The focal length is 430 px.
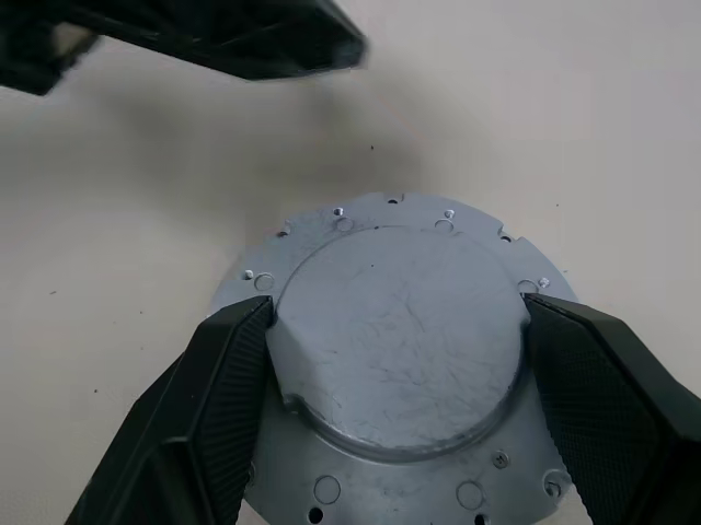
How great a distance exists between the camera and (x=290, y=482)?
8.0 cm

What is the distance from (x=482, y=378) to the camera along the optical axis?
0.09 m

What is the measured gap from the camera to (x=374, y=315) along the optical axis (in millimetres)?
94

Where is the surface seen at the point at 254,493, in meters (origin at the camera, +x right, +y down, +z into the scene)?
(-0.017, 0.042, 0.080)

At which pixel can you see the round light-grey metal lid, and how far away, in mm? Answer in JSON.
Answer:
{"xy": [401, 329], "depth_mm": 92}

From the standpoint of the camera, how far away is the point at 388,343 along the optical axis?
9.0cm

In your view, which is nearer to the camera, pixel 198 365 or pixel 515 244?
pixel 198 365

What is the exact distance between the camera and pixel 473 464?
0.08 meters

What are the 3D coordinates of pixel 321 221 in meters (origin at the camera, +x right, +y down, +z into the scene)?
(-0.007, -0.012, 0.116)

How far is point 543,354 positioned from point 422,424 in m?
0.03

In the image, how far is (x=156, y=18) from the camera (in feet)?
0.33

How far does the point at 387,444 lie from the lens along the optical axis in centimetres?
7.9

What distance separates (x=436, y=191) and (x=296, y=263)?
87 mm

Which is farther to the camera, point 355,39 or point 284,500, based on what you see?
point 355,39

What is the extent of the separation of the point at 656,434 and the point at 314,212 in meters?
0.09

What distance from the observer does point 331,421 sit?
8.1cm
